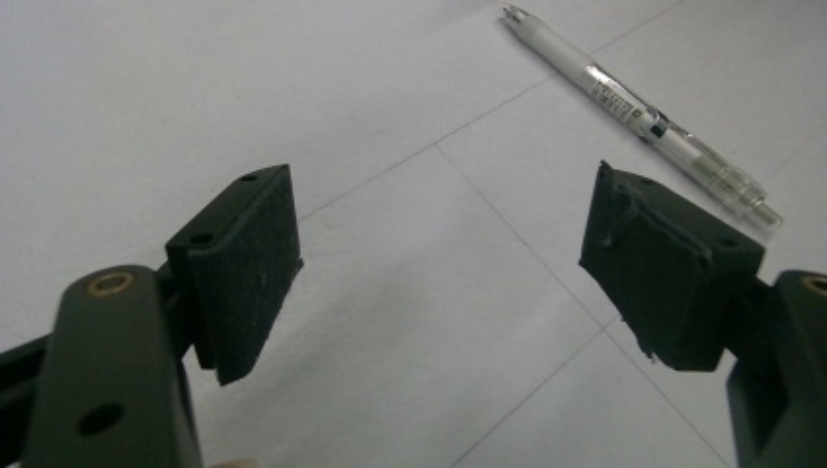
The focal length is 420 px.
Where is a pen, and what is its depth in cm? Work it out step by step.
Location: (734, 188)
Endpoints: (630, 130), (648, 105)
Size in the image = sqrt((648 - 630)^2 + (130 - 105)^2) = 31 px
Real size ≈ 1.2 cm
Depth = focal length * real size / size in the image = 420 * 1.2 / 31 = 16.3 cm
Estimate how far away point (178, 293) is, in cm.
7.5
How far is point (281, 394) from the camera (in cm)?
12.5
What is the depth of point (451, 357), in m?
0.134
